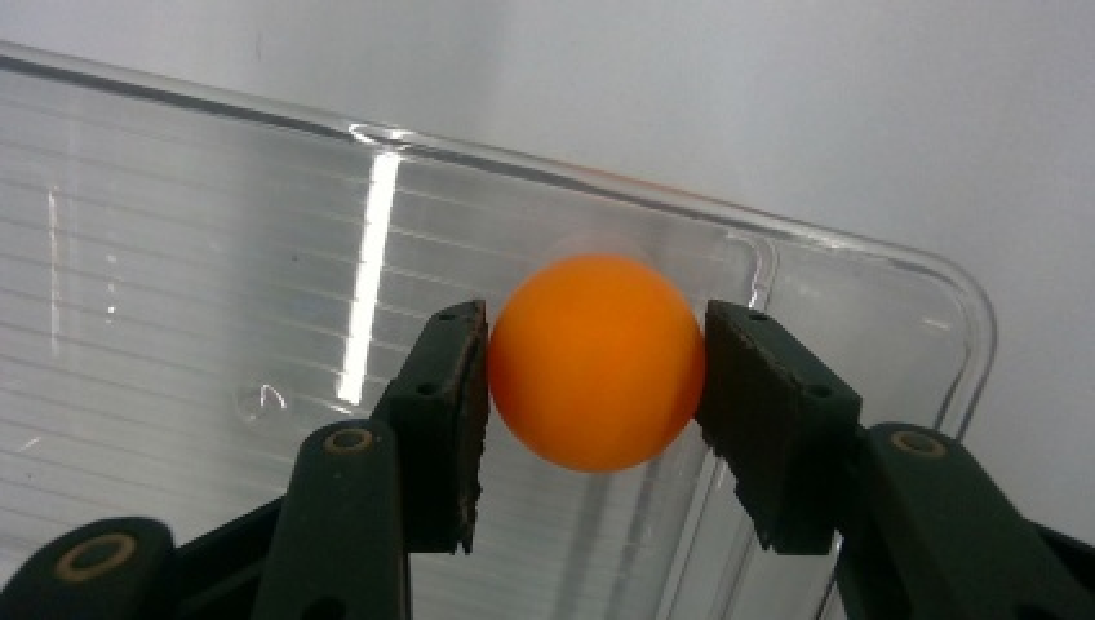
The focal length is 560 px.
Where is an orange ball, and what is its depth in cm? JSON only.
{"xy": [595, 355], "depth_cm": 8.4}
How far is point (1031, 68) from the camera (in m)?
0.129
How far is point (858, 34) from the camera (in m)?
0.131
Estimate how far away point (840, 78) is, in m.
0.134
